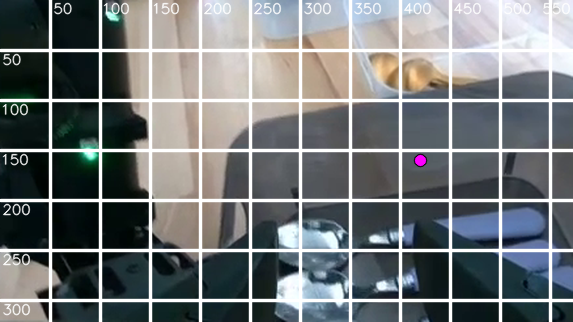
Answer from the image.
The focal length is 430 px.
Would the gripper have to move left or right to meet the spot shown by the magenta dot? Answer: right
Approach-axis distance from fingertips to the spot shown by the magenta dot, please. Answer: 156 millimetres
